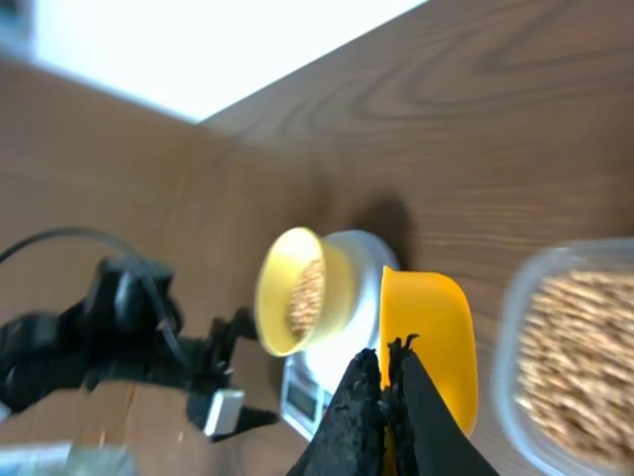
fingertip approach offset of the yellow scoop at (418, 317) ... 19 mm
the yellow scoop at (418, 317) alignment move from the gripper's centerline ... right 12 mm; up 7 mm
the scale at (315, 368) fingertip range ... 362 mm
